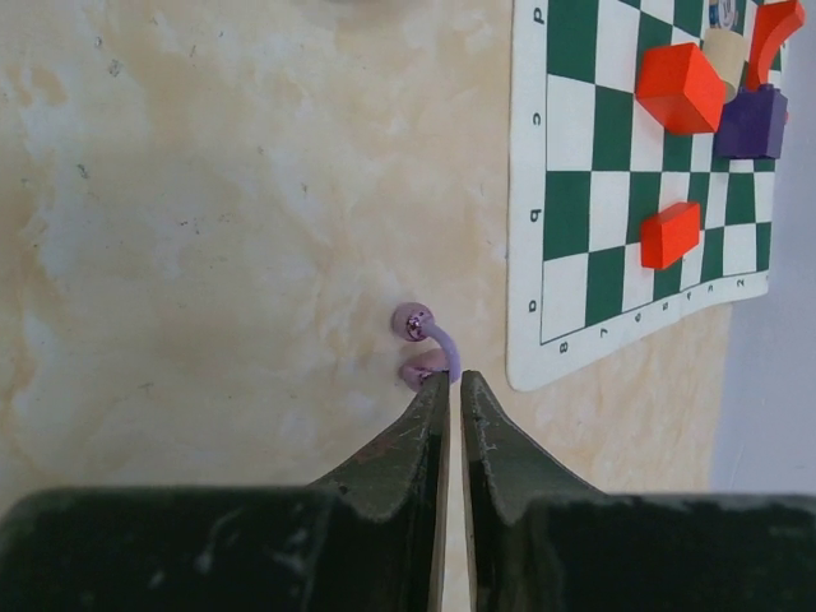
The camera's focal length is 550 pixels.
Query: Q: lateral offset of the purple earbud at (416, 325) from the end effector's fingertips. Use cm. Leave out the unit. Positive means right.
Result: -1.4
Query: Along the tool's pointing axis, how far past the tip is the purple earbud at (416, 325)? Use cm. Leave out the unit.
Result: 3.6
